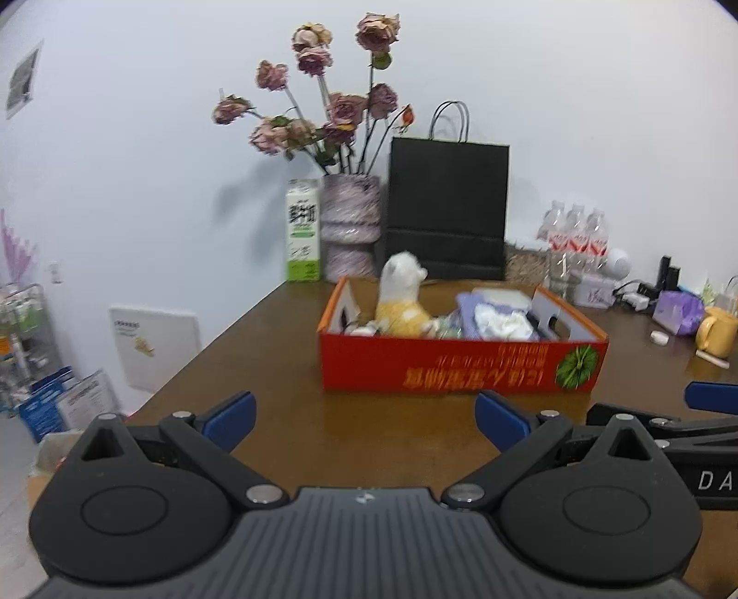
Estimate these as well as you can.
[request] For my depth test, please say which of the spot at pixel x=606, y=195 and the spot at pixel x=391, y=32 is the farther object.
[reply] The spot at pixel x=606, y=195 is further away.
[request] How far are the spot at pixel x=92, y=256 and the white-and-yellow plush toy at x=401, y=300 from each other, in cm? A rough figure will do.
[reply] About 120 cm.
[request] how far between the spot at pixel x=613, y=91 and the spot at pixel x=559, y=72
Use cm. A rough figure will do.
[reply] ~17 cm
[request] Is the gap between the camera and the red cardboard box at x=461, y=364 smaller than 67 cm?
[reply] Yes.
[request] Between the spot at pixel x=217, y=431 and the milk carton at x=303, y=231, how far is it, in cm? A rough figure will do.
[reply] It comes to 69 cm.
